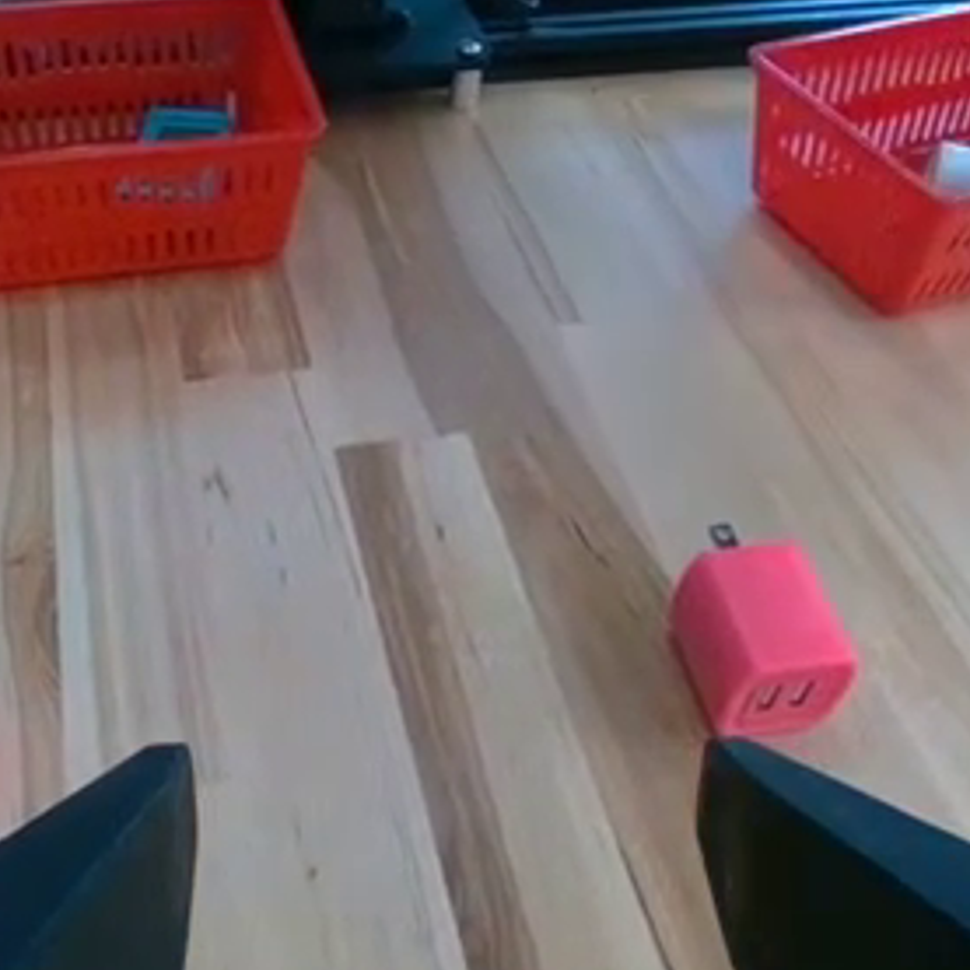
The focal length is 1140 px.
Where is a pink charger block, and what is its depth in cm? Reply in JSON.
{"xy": [754, 625], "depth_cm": 28.4}
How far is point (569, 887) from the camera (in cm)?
27.4
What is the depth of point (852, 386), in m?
0.392
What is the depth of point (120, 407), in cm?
37.5
